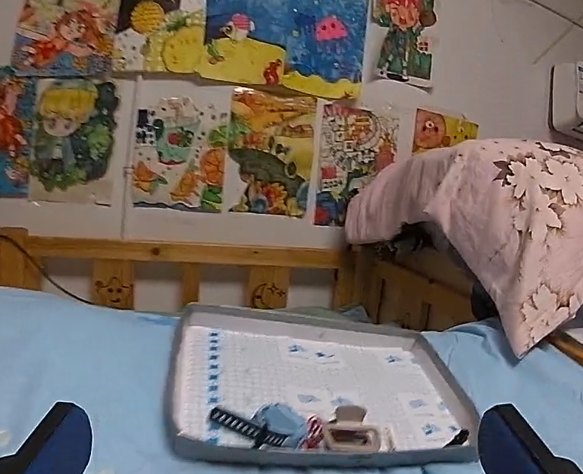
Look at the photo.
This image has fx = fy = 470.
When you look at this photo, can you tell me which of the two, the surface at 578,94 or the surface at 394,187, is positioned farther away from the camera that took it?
surface at 578,94

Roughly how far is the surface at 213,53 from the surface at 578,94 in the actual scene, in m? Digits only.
1.29

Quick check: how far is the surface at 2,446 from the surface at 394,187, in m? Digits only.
1.05

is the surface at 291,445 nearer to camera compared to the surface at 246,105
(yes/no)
yes

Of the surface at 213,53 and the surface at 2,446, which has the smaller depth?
surface at 2,446

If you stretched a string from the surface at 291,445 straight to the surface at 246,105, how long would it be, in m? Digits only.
1.08

